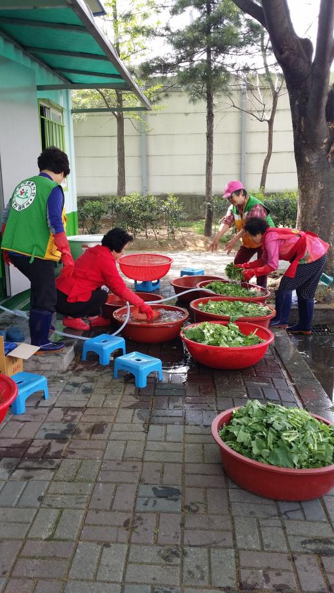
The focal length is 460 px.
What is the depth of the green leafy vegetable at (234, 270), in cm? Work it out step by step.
Edges: (232, 262), (232, 281)
Physical span: about 24.6 cm
Span in pixels = 281 - 262 = 19 px
Depth = focal length * physical span / span in pixels = 460 * 24.6 / 19 = 595.6 cm
